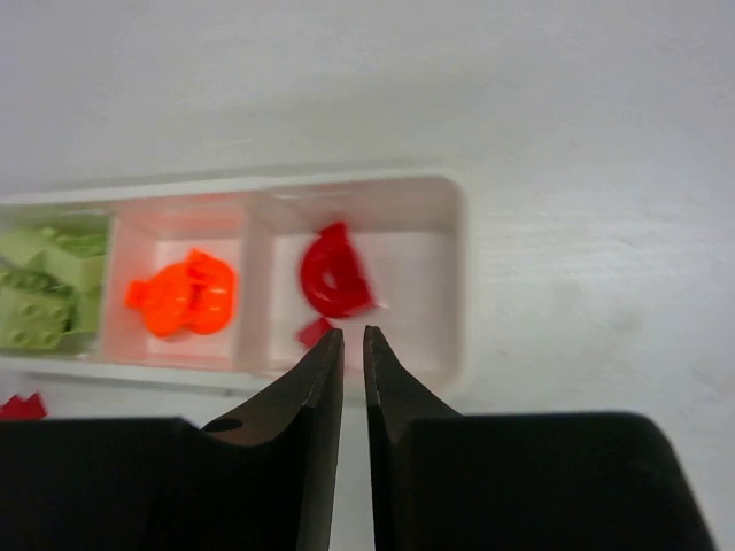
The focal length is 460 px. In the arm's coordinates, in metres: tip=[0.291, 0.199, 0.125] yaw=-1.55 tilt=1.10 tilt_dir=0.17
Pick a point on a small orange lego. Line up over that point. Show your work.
Small orange lego: at (190, 295)
Spot straight below the gripper: (415, 350)
Error right in the picture: about -0.124 m
Error up in the picture: about 0.033 m
Picture right, in the arm's axes = (cos(yaw), sin(yaw)) = (cos(-1.55), sin(-1.55)) = (0.021, -1.000)
Picture up, in the arm's axes = (-sin(yaw), cos(yaw)) = (1.000, 0.021)
Move = error right * picture right + error up * picture up = -0.124 * (0.021, -1.000) + 0.033 * (1.000, 0.021) = (0.030, 0.125) m
New position = tip + move = (0.291, 0.199) + (0.030, 0.125) = (0.321, 0.324) m
Length of the move = sqrt(0.030^2 + 0.125^2) = 0.129 m
Lined up to begin with (within 0.02 m)? 0.129 >= 0.02, so no
